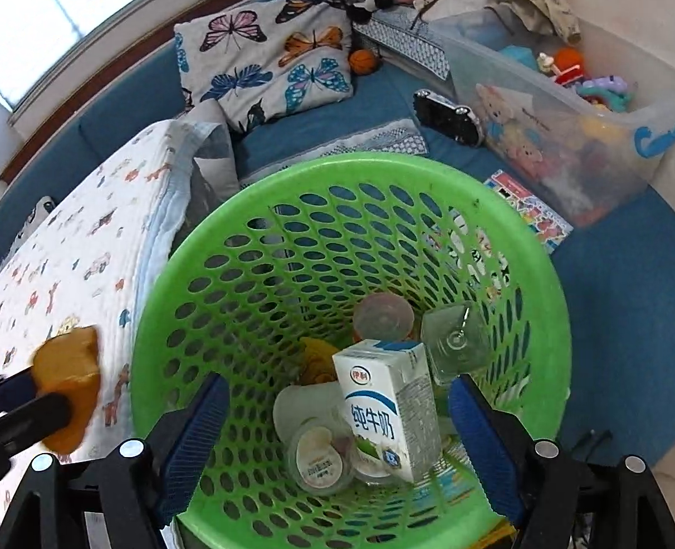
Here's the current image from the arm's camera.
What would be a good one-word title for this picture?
Tidying
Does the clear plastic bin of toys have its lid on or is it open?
The toy bin is open at the top.
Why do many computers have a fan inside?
A fan moves hot air away from the components so they don't overheat.
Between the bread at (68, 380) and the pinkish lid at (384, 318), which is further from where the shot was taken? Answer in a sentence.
Between the bread at (68, 380) and the pinkish lid at (384, 318), the one that lies farther from the camera is the pinkish lid.
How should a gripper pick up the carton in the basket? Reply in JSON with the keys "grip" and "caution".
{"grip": "close the jaws gently on two opposite sides of the carton", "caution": "avoid squeezing hard, as the carton could crush or leak"}
